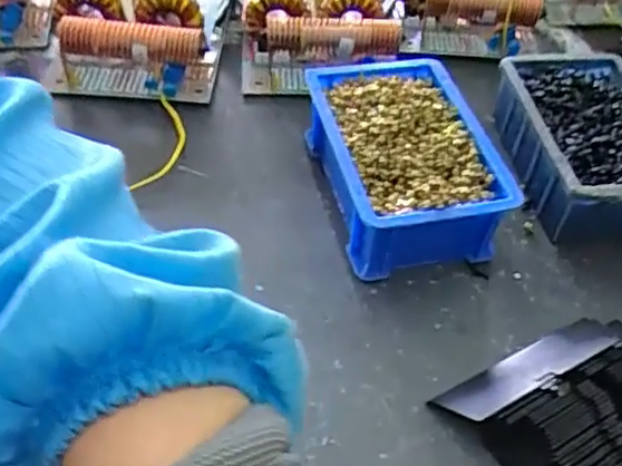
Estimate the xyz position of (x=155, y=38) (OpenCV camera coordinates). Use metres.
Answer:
(-0.108, -0.136, 0.475)

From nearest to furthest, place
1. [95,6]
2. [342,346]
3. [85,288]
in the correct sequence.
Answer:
[85,288], [342,346], [95,6]

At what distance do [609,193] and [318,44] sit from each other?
0.238 m

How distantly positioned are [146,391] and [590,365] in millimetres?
253

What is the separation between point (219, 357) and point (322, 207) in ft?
0.855

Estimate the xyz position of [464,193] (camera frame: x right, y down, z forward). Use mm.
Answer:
(91, -24, 400)

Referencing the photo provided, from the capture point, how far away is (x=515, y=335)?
1.281 ft

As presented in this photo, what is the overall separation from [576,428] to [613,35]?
50.1 centimetres

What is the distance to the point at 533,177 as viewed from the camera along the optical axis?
0.460 metres

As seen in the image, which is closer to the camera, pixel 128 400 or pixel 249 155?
pixel 128 400

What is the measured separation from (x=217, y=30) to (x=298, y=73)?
8.8 centimetres

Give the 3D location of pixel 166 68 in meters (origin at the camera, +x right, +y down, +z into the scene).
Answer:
(-0.106, -0.120, 0.499)

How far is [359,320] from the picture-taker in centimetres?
39.2

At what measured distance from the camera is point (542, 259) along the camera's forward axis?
0.436m

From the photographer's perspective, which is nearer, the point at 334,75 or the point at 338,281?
the point at 338,281

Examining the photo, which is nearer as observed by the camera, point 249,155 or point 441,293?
point 441,293

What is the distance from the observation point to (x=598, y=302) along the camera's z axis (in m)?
0.415

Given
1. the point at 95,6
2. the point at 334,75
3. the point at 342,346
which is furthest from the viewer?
the point at 95,6

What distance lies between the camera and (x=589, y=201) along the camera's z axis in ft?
1.353

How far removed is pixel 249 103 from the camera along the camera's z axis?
516 millimetres

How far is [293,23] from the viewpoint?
0.505 m

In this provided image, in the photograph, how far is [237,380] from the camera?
7.83 inches

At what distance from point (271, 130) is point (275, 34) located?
0.270ft
